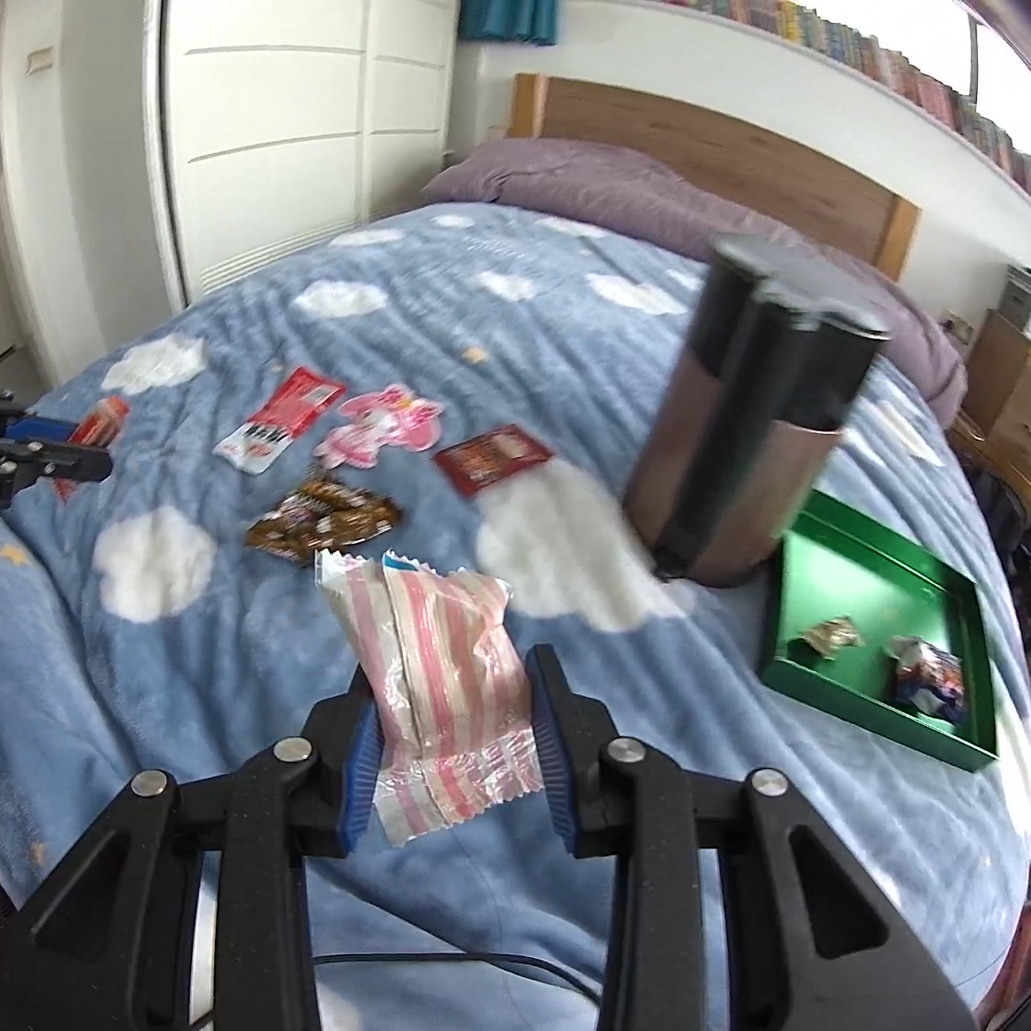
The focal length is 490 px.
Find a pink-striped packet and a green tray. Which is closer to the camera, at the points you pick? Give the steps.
Pink-striped packet: at (434, 649), depth ≈ 10.3 cm
Green tray: at (839, 563), depth ≈ 36.0 cm
Comparison: 10.3 < 36.0
Closer to the camera: pink-striped packet
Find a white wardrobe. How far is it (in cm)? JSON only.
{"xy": [337, 127], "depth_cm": 103.4}
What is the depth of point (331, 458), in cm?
40.0
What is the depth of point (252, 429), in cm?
42.7
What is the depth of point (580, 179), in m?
1.054
